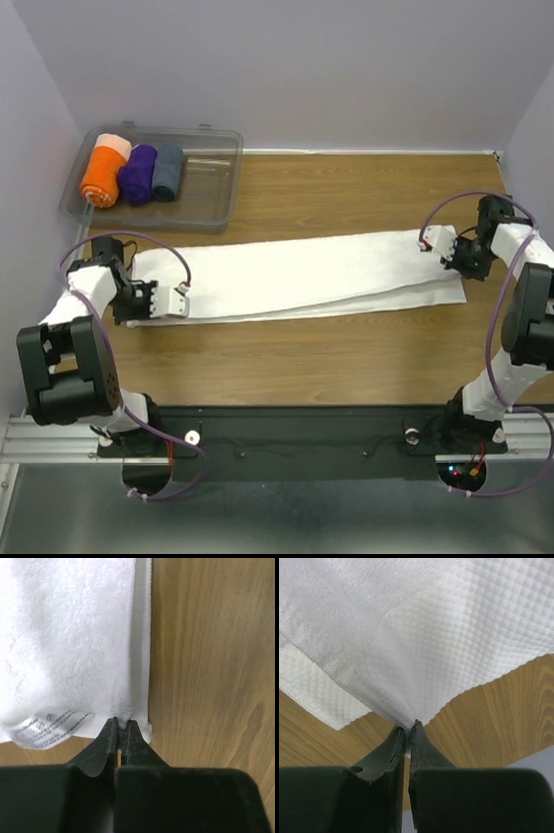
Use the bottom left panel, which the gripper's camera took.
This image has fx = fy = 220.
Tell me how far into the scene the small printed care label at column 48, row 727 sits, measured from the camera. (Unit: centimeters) Roughly 16.6 cm
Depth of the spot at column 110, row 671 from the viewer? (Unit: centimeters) Roughly 14.2 cm
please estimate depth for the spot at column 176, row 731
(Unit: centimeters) Roughly 17.4 cm
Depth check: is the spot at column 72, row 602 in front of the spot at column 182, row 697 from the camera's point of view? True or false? True
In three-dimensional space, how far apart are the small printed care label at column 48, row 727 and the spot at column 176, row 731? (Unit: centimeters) Roughly 9.8 cm
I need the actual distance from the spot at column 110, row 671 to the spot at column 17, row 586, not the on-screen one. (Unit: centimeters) Roughly 6.9 cm
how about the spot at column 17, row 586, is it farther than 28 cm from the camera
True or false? False
